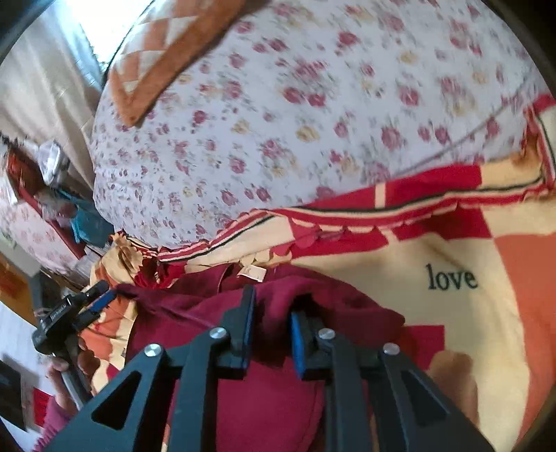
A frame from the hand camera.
Q1. Calculate the distance from pixel (137, 80) to pixel (439, 262).
(A) 100.3 cm
(B) 54.8 cm
A1. B

Q2. Find the depth of pixel (278, 222).
(A) 65.2 cm
(B) 45.0 cm
(C) 31.1 cm
(D) 21.5 cm
A2. C

Q3. Camera-wise, pixel (439, 262) or pixel (310, 169), which is closer?
(A) pixel (439, 262)
(B) pixel (310, 169)
A3. A

Q4. Is pixel (229, 106) more remote from the camera than pixel (357, 142)?
(A) Yes
(B) No
A4. A

